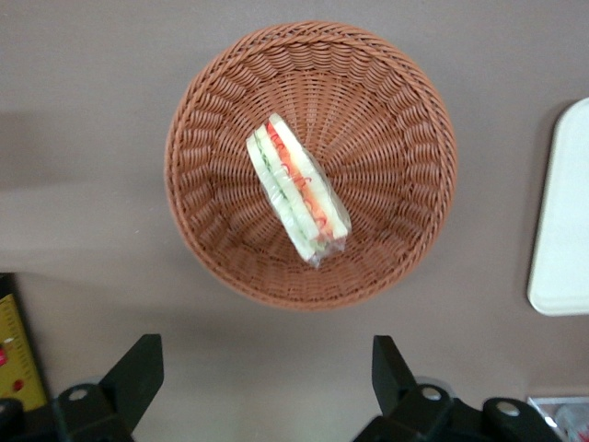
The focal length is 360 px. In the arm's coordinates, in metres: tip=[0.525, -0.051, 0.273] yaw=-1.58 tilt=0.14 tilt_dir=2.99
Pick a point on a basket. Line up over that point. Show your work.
Basket: pixel (359, 103)
Going straight down, the gripper lands at: (285, 234)
Offset right in the image: about 0.075 m
Offset up in the image: about 0.109 m
Image right, in the arm's axes = (cos(yaw), sin(yaw)) = (cos(-1.58), sin(-1.58)) = (-0.009, -1.000)
Image up, in the arm's axes = (-sin(yaw), cos(yaw)) = (1.000, -0.009)
Move = offset right * image right + offset up * image up = 0.075 * (-0.009, -1.000) + 0.109 * (1.000, -0.009) = (0.108, -0.076) m
Target = tip + move = (0.525, -0.051) + (0.108, -0.076) = (0.633, -0.127) m
Length of the move = sqrt(0.108^2 + (-0.076)^2) = 0.132 m
Lined up to begin with (within 0.02 m)? 0.132 >= 0.02, so no
